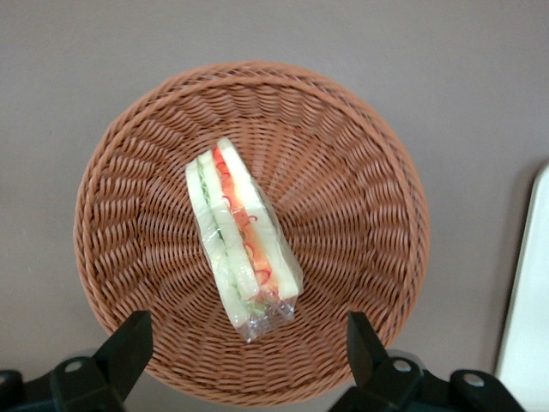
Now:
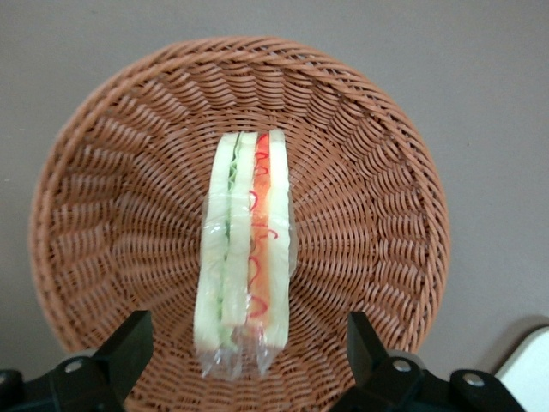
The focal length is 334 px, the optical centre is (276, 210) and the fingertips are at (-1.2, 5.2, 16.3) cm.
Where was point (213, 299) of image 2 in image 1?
[230, 287]
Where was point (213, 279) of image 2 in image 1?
[223, 273]
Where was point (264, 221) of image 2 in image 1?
[242, 212]
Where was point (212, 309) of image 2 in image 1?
[232, 294]
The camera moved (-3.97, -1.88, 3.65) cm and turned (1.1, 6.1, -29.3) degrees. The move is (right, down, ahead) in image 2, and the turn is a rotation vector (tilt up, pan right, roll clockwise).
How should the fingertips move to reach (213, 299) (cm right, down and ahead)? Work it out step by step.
Same point in image 1: (230, 287)
Lens distortion: small
With the camera's turn undone = (230, 287) rotated by (-1.1, -6.1, 29.3) degrees = (160, 253)
Shift in x = 160 - 213 = -53 px
Pixels from centre = 160 - 276 = -116 px
Depth = (focal length * move right - pixels from centre * move ahead) / shift = (334 * (-3.97) - (-116) * 3.65) / (-53) = (-1325.98 - (-423.4)) / (-53) = -902.58 / (-53) = 17.0 cm
Right of the camera = (x - centre x) * depth / focal length = (213 - 276) * 17.0 / 334 = -3.2 cm
Down from the camera = (y - centre y) * depth / focal length = (299 - 210) * 17.0 / 334 = 4.5 cm
From the fingertips = (right, down, depth) - fingertips = (-3.2, 4.5, 17.0) - (-1.2, 5.2, 16.3) = (-2.0, -0.7, 0.7) cm
Between the fingers? maybe
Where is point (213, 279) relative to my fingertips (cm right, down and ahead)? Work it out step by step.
Same point in image 1: (223, 273)
Lens distortion: small
With the camera's turn undone = (223, 273) rotated by (-1.1, -6.1, 29.3) degrees = (160, 237)
Shift in x = 160 - 213 = -53 px
Pixels from centre = 160 - 276 = -116 px
Depth = (focal length * move right - pixels from centre * move ahead) / shift = (334 * (-3.97) - (-116) * 3.65) / (-53) = (-1325.98 - (-423.4)) / (-53) = -902.58 / (-53) = 17.0 cm
Right of the camera = (x - centre x) * depth / focal length = (213 - 276) * 17.0 / 334 = -3.2 cm
Down from the camera = (y - centre y) * depth / focal length = (279 - 210) * 17.0 / 334 = 3.5 cm
From the fingertips = (right, down, depth) - fingertips = (-3.2, 3.5, 17.0) - (-1.2, 5.2, 16.3) = (-2.0, -1.7, 0.7) cm
Between the fingers? maybe
